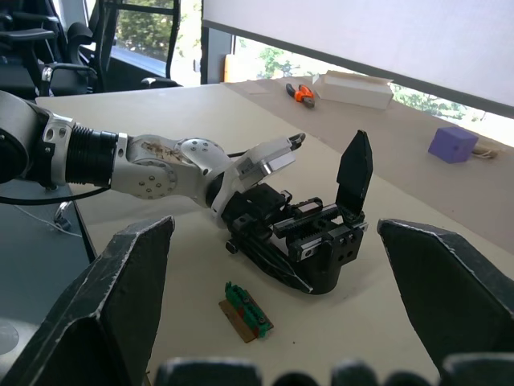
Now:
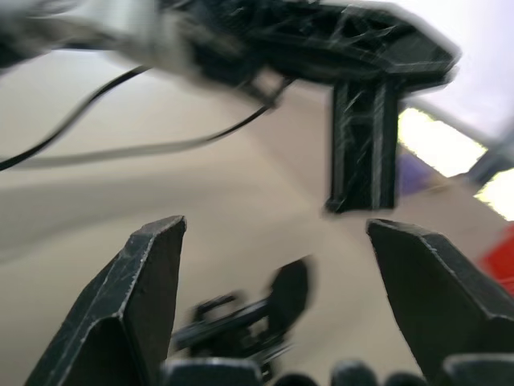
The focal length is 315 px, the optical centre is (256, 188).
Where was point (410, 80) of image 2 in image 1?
moved
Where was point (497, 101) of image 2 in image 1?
out of view
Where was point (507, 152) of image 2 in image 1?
out of view
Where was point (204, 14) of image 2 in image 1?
out of view
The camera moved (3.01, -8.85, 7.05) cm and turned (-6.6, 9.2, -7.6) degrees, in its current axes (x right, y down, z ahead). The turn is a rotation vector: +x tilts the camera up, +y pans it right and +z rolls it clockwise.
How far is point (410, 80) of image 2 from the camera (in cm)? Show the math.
In image 1: it moved, so can't triangulate
Depth by eye ≈ 10.7 cm
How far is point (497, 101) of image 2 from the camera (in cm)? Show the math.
In image 1: out of view, so can't triangulate
Depth by eye ≈ 76.0 cm
